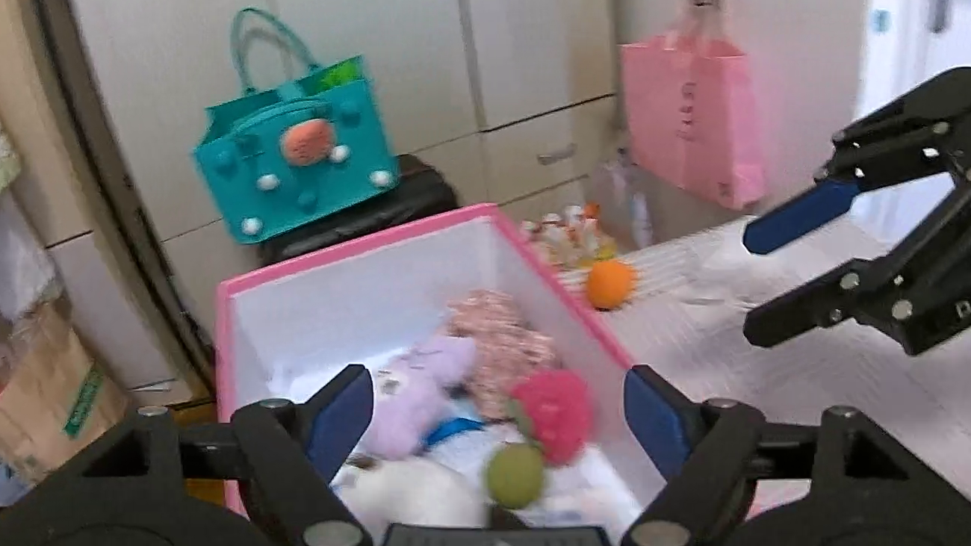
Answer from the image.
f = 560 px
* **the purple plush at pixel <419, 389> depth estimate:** 31.8 cm.
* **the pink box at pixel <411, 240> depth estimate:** 39.9 cm.
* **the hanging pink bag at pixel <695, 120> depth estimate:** 90.9 cm.
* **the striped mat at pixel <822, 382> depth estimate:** 36.4 cm.
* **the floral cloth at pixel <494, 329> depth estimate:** 38.9 cm.
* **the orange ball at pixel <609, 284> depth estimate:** 44.9 cm.
